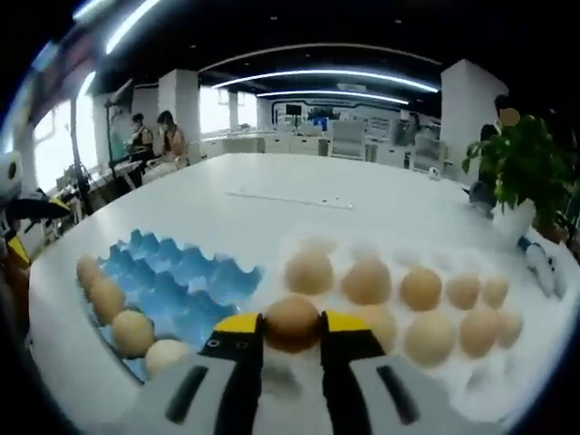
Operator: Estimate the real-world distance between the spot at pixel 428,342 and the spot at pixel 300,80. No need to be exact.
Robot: 21 feet
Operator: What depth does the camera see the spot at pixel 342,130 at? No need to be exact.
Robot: 7 feet
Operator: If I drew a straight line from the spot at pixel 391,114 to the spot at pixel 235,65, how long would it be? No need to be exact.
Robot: 17 feet
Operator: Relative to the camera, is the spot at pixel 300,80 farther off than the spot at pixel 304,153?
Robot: yes
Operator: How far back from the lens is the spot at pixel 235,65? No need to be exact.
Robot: 10 feet
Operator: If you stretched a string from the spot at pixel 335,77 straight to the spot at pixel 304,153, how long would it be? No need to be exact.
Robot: 13 feet
